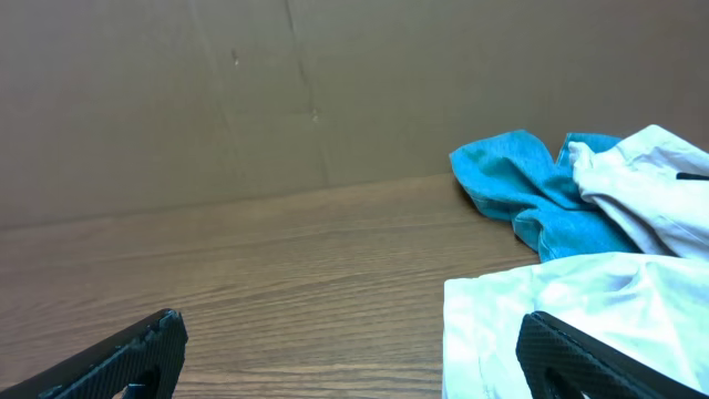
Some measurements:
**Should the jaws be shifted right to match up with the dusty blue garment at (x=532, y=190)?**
Yes

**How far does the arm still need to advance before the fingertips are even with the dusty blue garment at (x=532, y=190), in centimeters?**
About 32.4 cm

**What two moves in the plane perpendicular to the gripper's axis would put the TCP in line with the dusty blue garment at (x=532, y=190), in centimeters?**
21.4 cm to the right and 9.8 cm down

